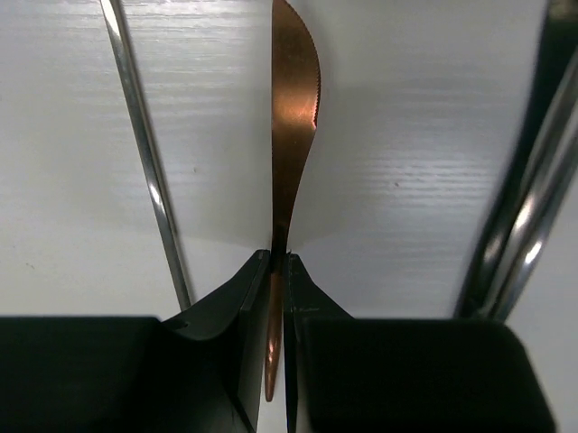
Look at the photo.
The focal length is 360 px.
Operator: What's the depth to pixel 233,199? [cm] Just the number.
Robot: 14
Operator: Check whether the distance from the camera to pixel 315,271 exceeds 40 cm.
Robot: no
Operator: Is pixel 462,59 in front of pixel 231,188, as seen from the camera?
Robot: yes
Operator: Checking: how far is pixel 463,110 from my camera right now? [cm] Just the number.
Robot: 13
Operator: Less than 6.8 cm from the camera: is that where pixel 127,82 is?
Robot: no
